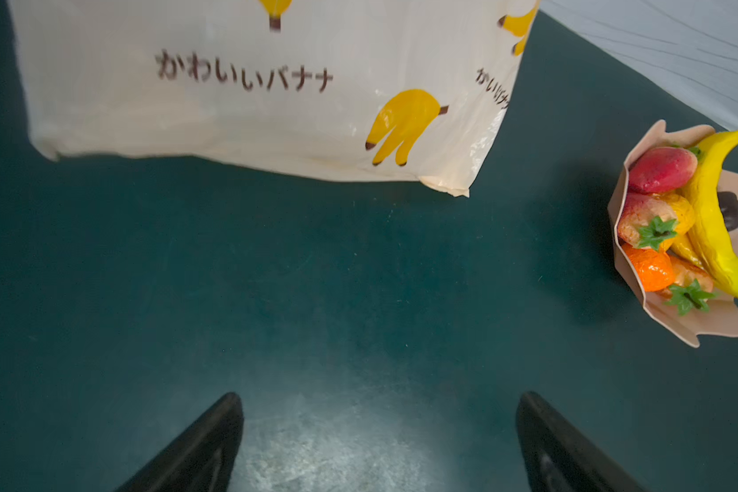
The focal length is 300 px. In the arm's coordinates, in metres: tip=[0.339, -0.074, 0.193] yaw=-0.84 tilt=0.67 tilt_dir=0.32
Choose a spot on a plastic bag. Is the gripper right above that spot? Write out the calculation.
Plastic bag: pixel (337, 84)
Going straight down, the gripper lands at: (316, 338)
Error right in the picture ≈ -0.006 m, ignoring height (the point only appears right of the landing spot because of the viewpoint)
Error up in the picture ≈ 0.140 m
Picture right, in the arm's axes = (cos(yaw), sin(yaw)) = (cos(-0.84), sin(-0.84)) = (0.667, -0.745)
Picture up, in the arm's axes = (-sin(yaw), cos(yaw)) = (0.745, 0.667)
Move = error right * picture right + error up * picture up = -0.006 * (0.667, -0.745) + 0.140 * (0.745, 0.667) = (0.100, 0.098) m
Goal = tip + move = (0.339, -0.074) + (0.100, 0.098) = (0.439, 0.024) m
Length of the move = sqrt(0.100^2 + 0.098^2) = 0.140 m
Lined up (within 0.02 m)? 0.140 >= 0.02, so no
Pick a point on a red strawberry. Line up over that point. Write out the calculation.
Red strawberry: pixel (662, 171)
Going straight down, the gripper lands at: (316, 338)
Error right in the picture ≈ 0.376 m
Error up in the picture ≈ 0.164 m
Picture right, in the arm's axes = (cos(yaw), sin(yaw)) = (cos(-0.84), sin(-0.84)) = (0.667, -0.745)
Picture up, in the arm's axes = (-sin(yaw), cos(yaw)) = (0.745, 0.667)
Move = error right * picture right + error up * picture up = 0.376 * (0.667, -0.745) + 0.164 * (0.745, 0.667) = (0.373, -0.171) m
Goal = tip + move = (0.339, -0.074) + (0.373, -0.171) = (0.712, -0.245) m
Length of the move = sqrt(0.373^2 + (-0.171)^2) = 0.410 m
Lined up before moving (within 0.02 m)? 0.410 >= 0.02, so no
